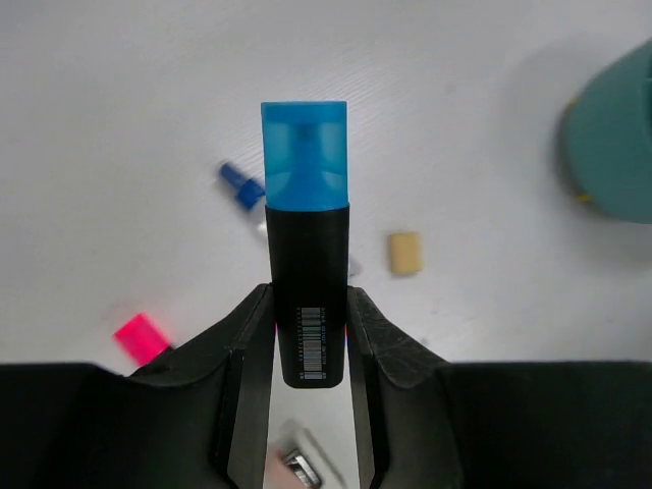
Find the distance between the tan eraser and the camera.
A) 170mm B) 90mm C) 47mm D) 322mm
D)

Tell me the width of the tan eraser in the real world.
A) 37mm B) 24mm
B)

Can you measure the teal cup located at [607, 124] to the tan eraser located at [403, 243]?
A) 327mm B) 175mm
B)

